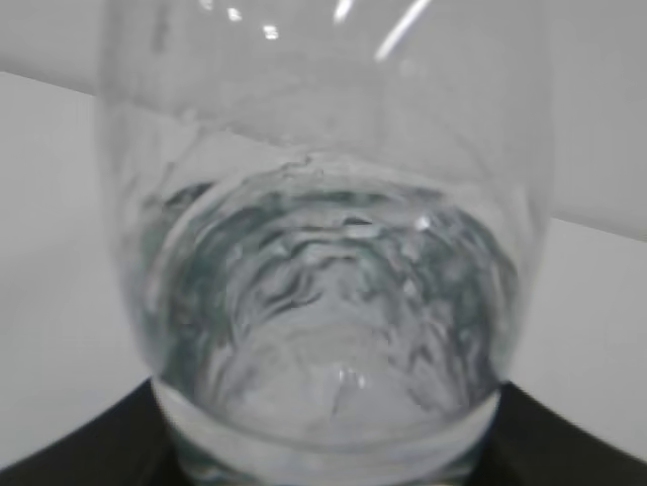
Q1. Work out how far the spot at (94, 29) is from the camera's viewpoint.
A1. 574 millimetres

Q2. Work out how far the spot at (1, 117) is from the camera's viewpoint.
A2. 522 millimetres

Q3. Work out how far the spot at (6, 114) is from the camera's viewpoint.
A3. 531 millimetres

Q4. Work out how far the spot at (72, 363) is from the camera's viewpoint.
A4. 278 millimetres

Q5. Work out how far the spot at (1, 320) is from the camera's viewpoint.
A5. 297 millimetres

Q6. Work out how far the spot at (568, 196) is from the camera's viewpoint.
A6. 476 millimetres

